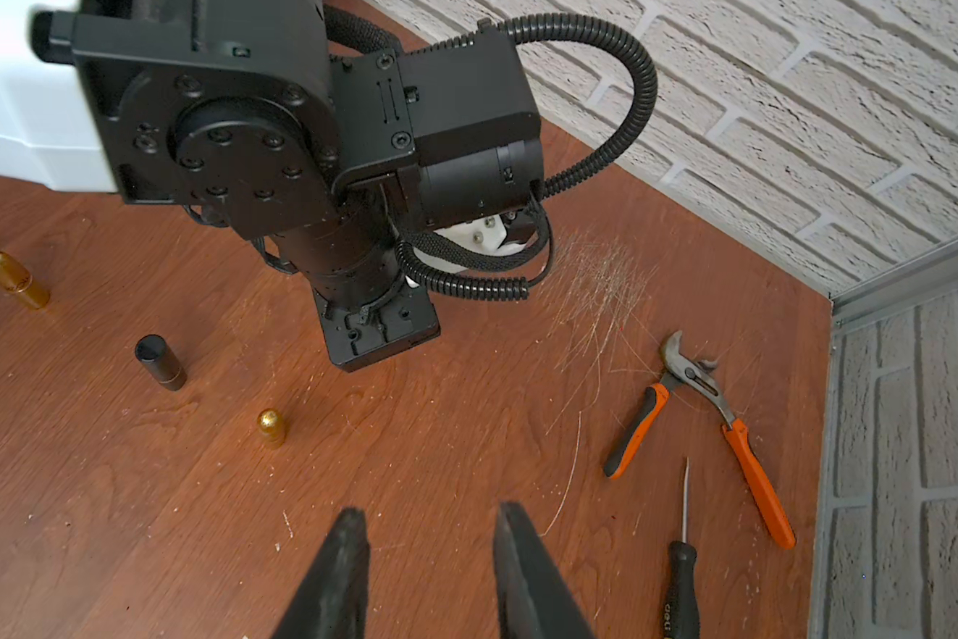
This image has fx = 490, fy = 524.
**Question:** How far do I shift left or right to line up with the screwdriver at pixel (680, 605), in centimetres?
**Answer:** 19.8 cm right.

**Question:** What's the range from the camera to the screwdriver at pixel (680, 605), in centimetres?
**Answer:** 40.3 cm.

**Question:** Using the camera on the wrist, should the hand be nudged up or down to point right at the screwdriver at pixel (680, 605)?
**Answer:** Down.

